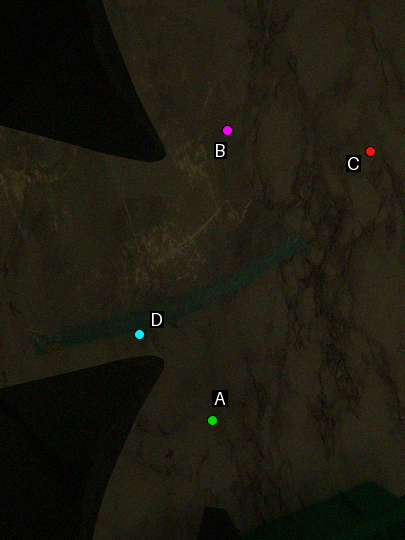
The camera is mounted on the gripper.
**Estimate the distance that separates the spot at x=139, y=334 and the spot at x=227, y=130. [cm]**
Roughly 23.3 cm.

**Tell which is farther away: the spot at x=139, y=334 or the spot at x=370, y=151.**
The spot at x=370, y=151.

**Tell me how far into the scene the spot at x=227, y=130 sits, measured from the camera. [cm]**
Roughly 35.5 cm.

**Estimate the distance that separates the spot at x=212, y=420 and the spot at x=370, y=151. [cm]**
Roughly 35.6 cm.

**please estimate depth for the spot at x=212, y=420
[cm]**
Roughly 32.6 cm.

